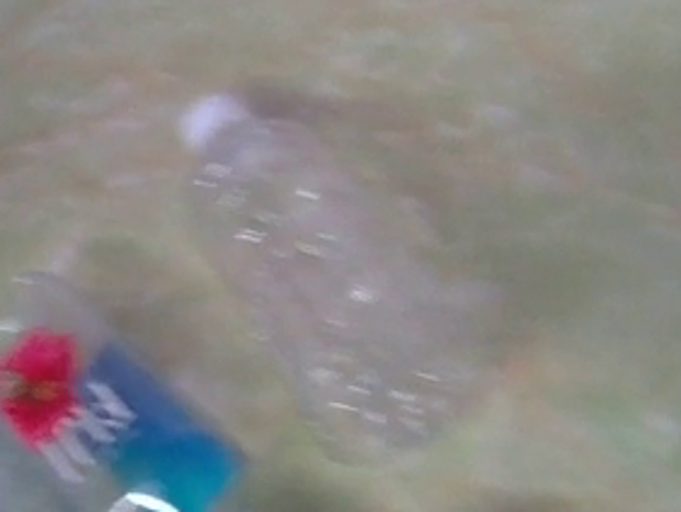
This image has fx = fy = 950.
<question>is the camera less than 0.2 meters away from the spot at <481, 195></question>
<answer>no</answer>
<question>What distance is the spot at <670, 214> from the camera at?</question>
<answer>Approximately 0.344 meters.</answer>
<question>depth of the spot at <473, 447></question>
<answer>Looks like 0.327 meters.</answer>
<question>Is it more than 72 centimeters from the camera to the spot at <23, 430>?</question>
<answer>no</answer>
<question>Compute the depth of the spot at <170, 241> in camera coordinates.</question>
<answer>It's 0.413 meters away.</answer>
